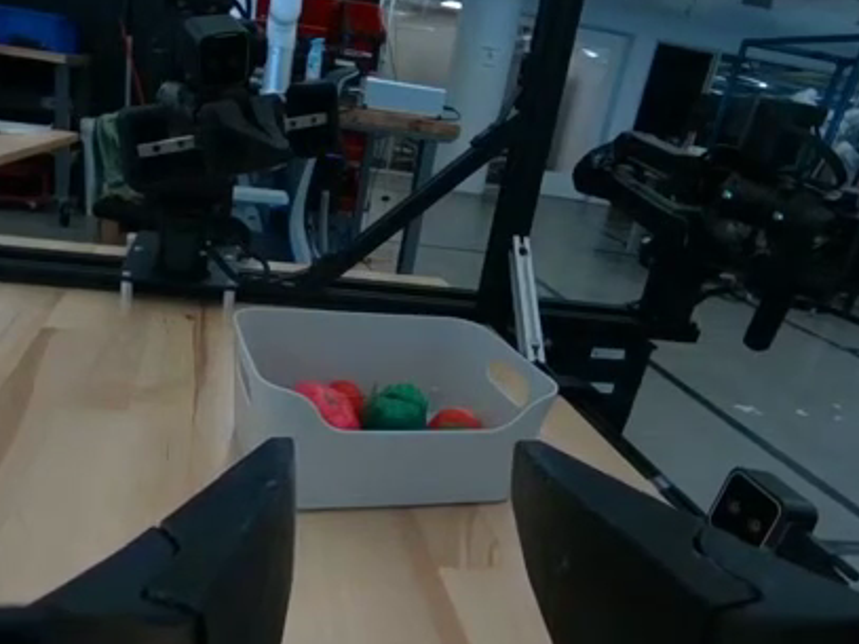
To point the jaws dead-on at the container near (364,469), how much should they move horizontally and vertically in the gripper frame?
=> right: 0.2 centimetres; down: 14.7 centimetres
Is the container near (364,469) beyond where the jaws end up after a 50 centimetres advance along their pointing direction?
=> no
